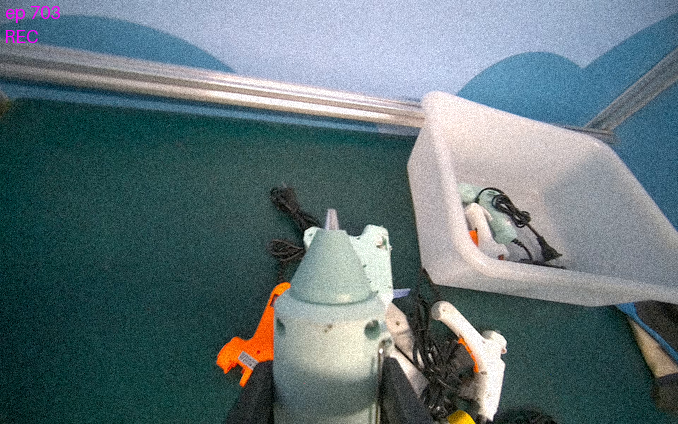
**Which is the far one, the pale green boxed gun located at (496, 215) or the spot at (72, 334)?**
The pale green boxed gun located at (496, 215)

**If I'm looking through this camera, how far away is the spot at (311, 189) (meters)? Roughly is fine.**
0.38 meters

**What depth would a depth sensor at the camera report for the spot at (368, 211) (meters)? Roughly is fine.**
0.39 meters

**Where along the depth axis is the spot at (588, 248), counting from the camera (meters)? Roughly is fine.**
0.42 meters

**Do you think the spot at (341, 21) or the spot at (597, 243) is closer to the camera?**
The spot at (341, 21)

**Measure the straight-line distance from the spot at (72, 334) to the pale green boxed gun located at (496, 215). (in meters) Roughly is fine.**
0.59 meters

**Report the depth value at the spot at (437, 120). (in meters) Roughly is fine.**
0.34 meters

